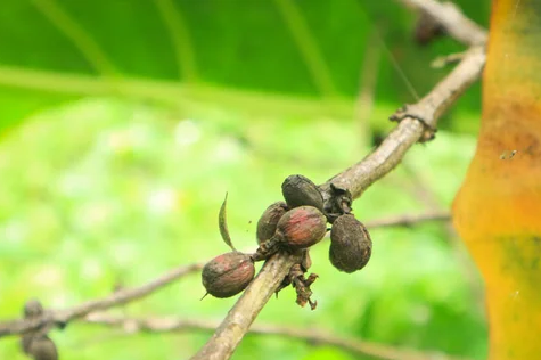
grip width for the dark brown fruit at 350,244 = 1.0 centimeters
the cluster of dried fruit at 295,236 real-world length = 3.9 centimeters
